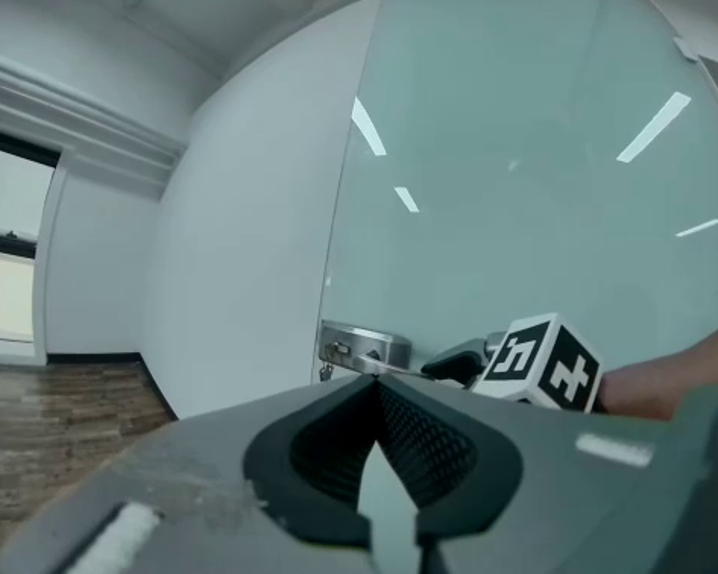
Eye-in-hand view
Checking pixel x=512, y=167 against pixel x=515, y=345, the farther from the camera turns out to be pixel x=512, y=167.
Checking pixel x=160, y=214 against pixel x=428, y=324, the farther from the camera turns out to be pixel x=160, y=214.
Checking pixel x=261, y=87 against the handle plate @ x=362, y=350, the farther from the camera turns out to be pixel x=261, y=87.
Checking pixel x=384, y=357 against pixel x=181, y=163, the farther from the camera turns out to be pixel x=181, y=163.
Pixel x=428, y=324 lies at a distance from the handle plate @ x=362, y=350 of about 118 millimeters.
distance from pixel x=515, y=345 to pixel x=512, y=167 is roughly 305 millimeters
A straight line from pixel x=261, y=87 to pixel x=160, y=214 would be 1435 millimeters long.
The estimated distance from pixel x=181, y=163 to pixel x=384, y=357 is 2078 millimeters.
